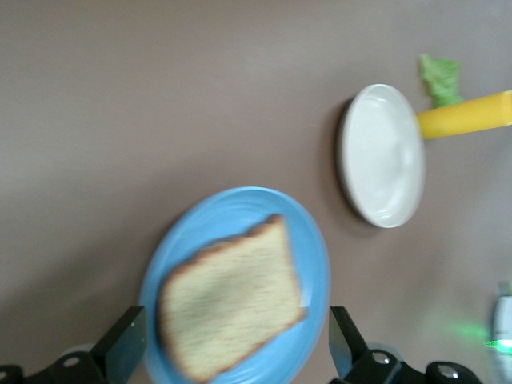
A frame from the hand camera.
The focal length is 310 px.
### camera frame (x right, y down, z forward): where is the bread relative to the fingertip point, in centimeters?
[-1.6, 2.9, 10.4]

